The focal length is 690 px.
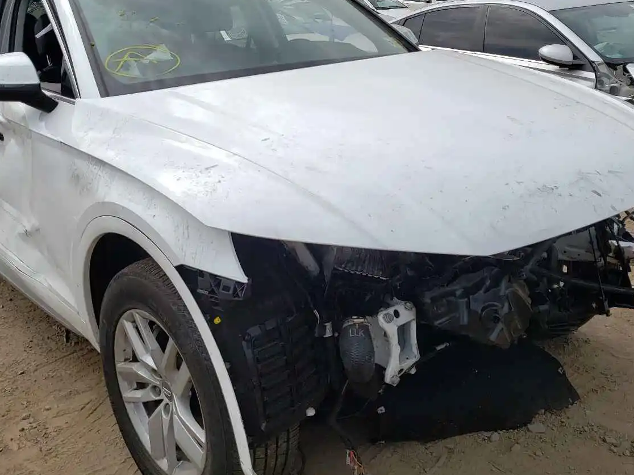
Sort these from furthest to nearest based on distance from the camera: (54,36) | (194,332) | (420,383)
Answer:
(54,36) > (420,383) > (194,332)

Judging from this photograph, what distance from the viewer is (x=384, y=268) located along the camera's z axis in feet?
7.01

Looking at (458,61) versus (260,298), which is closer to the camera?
(260,298)

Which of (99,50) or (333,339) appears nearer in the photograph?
(333,339)

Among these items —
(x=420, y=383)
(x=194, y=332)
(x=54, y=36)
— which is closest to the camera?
(x=194, y=332)

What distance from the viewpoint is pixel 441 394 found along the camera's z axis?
2494 millimetres

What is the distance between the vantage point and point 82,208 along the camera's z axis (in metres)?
2.42

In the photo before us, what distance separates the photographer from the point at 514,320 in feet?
7.53

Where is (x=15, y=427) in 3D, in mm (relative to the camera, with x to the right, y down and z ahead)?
(-1306, 819, 2983)

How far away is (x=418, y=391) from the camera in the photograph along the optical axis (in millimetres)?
2478

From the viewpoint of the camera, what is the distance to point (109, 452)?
2.81m

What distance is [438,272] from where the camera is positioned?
2.23 metres

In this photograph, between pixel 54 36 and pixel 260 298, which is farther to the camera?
pixel 54 36

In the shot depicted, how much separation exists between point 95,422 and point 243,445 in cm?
125

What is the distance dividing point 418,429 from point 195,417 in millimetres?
816

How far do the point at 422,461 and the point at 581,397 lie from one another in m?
0.84

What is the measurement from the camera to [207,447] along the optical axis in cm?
212

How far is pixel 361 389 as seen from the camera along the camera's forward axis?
218 cm

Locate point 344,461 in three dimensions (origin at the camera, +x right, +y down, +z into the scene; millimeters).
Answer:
(105, 863, 2694)

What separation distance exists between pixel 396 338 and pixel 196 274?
0.63m

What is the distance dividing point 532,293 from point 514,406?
58 cm

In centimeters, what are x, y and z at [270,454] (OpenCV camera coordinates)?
(-14, 66, 212)

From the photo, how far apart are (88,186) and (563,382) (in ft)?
6.83
